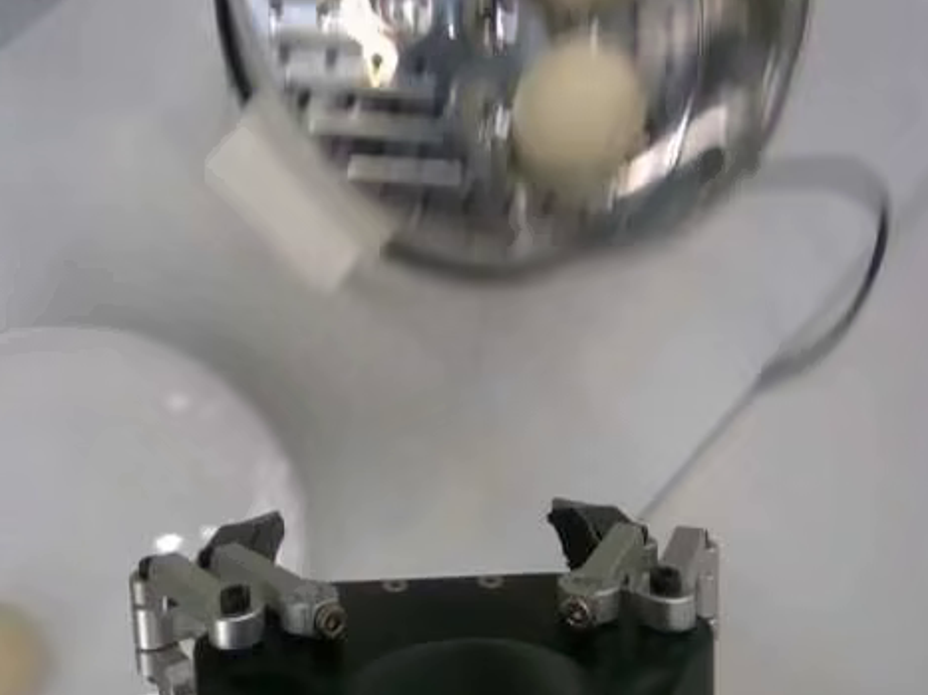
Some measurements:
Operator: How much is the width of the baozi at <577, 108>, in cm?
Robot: 7.9 cm.
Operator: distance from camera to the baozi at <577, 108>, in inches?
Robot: 14.0 in.
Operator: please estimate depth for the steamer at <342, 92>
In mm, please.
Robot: 346 mm.
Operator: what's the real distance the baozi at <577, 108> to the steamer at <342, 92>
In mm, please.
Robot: 128 mm.
